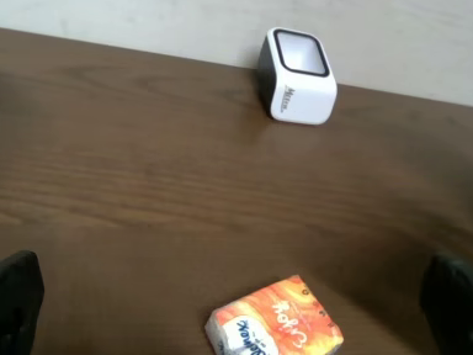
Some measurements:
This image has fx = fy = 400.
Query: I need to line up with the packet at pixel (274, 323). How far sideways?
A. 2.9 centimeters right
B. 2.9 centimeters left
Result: A
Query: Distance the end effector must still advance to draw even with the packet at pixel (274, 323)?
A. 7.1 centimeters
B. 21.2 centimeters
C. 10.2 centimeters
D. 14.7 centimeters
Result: C
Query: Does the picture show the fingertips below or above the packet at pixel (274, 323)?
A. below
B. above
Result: B
